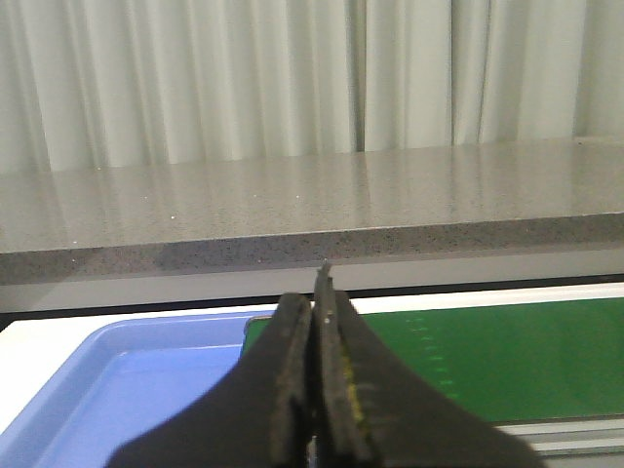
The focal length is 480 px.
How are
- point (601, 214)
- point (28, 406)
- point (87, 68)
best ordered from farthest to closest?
point (87, 68), point (601, 214), point (28, 406)

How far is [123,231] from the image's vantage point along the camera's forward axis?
653 mm

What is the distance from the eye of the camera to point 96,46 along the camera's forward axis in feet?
3.42

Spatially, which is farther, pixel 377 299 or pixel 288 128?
pixel 288 128

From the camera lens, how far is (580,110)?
110.5 centimetres

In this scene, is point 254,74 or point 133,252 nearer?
point 133,252

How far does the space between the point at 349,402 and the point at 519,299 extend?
592mm

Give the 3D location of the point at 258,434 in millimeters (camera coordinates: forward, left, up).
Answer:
(60, 7, -28)

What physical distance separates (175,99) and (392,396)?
3.582ft

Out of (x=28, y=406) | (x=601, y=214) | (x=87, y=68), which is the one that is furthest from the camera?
(x=87, y=68)

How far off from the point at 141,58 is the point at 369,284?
2.466 ft

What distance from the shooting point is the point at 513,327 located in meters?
0.41

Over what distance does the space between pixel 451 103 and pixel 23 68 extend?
938mm

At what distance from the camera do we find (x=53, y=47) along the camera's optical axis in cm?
102.6

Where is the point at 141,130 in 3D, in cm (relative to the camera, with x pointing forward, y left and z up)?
(110.0, 39.1, 18.8)

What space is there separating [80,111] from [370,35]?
66.7 cm

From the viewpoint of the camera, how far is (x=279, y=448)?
0.06 m

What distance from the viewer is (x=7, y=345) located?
1.847 ft

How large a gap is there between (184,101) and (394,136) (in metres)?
0.48

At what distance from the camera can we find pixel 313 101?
3.521 feet

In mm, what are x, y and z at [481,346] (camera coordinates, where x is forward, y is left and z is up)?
(385, -135, -107)

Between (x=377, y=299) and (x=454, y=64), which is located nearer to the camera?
(x=377, y=299)

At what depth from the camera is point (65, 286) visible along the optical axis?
618mm
